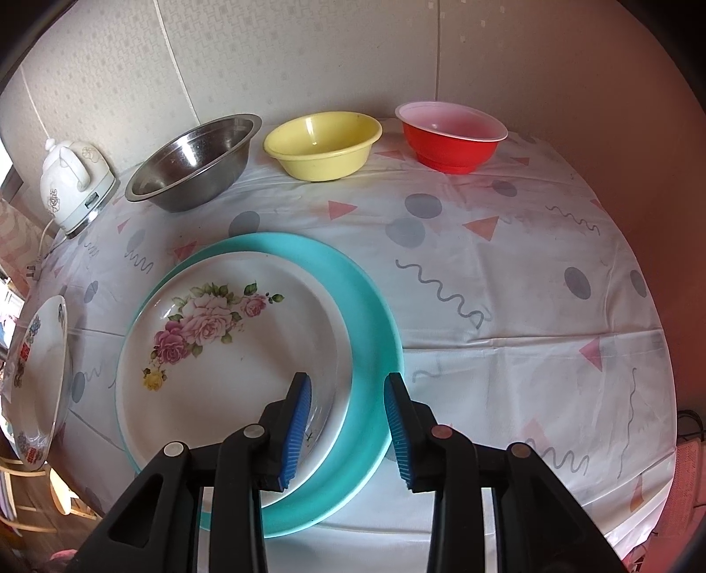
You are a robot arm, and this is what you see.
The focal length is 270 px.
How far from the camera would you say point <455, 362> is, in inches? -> 5.8 inches
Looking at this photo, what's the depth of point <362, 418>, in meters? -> 0.134 meters
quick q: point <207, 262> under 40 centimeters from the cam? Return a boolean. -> true
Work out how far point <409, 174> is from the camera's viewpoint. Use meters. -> 0.236 meters
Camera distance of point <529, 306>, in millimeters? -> 160 millimeters
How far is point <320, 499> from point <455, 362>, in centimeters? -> 10.6 centimeters
